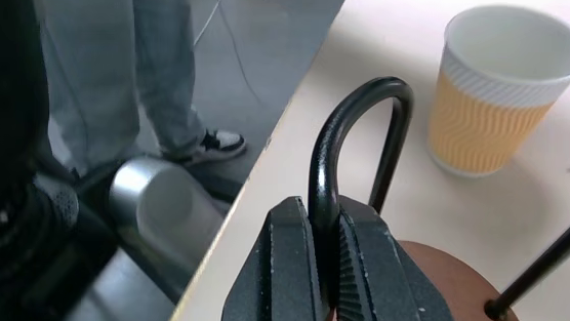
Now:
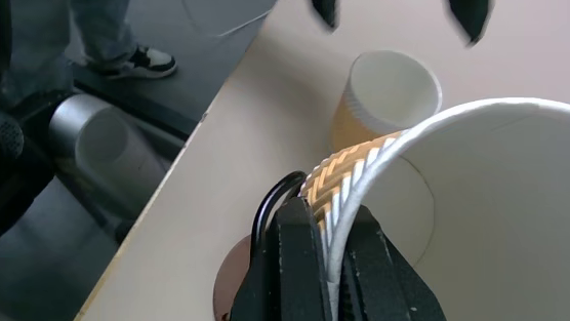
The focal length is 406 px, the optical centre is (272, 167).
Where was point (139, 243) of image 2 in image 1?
[201, 301]
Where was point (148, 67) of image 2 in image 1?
[218, 148]
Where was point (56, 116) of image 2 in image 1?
[116, 180]
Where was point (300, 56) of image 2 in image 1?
[373, 62]
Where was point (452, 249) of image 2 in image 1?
out of view
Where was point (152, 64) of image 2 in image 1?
[222, 145]
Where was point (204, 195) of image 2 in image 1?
hidden
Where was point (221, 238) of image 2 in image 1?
hidden
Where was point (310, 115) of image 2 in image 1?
hidden
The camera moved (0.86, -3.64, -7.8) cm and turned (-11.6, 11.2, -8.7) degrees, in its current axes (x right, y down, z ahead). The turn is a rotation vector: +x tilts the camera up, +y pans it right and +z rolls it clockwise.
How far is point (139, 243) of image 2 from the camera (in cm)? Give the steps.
Match in image 1: (201, 301)
Lens distortion: small
Corrected for the turn = (201, 301) rotated by (11.6, -11.2, 8.7) degrees = (106, 201)
Disparity in y = 201 - 243 = -42 px
Pixels from centre = 201 - 167 = 34 px
Depth = (focal length * move down - pixels from centre * move ahead) / disparity = (406 * (-3.64) - 34 * (-7.8)) / (-42) = (-1477.84 - (-265.2)) / (-42) = -1212.64 / (-42) = 28.9 cm
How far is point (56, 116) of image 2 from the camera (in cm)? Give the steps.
Match in image 1: (116, 180)
Lens distortion: small
Corrected for the turn = (116, 180) rotated by (11.6, -11.2, 8.7) degrees = (18, 61)
Disparity in y = 61 - 116 = -55 px
Pixels from centre = 61 - 167 = -106 px
Depth = (focal length * move down - pixels from centre * move ahead) / disparity = (406 * (-3.64) - (-106) * (-7.8)) / (-55) = (-1477.84 - 826.8) / (-55) = -2304.64 / (-55) = 41.9 cm
